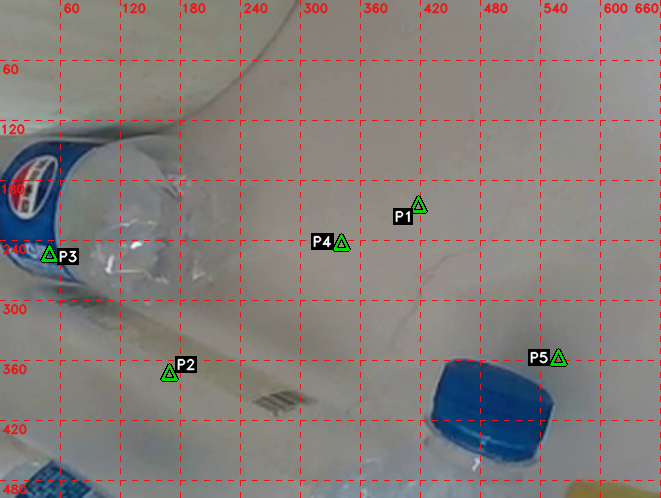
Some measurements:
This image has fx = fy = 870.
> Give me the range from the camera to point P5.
28.3 cm
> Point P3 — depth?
31.7 cm
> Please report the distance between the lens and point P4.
31.9 cm
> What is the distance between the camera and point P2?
30.4 cm
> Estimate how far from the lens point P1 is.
30.4 cm
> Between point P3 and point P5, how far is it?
18.1 cm
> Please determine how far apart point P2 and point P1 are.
10.5 cm
